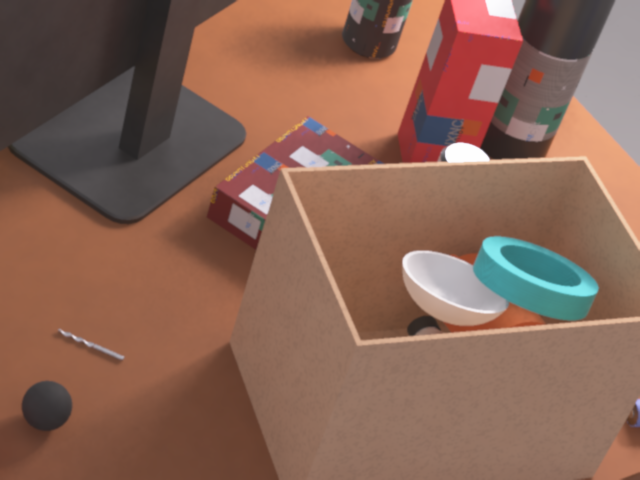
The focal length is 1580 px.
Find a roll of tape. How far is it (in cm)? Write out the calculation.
Location: (530, 288)
Opposite edges: (478, 254), (591, 302)
Size in the image = √((591 - 478)² + (302 - 254)²) = 123 px
Real size ≈ 10.5 cm
Distance from the camera = focal length · real size / size in the image = 1580 · 10.5 / 123 = 134.9 cm
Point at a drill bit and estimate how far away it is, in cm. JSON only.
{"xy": [93, 346], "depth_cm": 142.7}
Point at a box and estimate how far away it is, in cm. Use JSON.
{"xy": [460, 78], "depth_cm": 162.4}
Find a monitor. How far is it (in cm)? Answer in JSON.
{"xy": [100, 128], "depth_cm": 163.4}
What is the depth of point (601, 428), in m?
1.404
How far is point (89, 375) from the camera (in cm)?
140.5
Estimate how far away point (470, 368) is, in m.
1.271
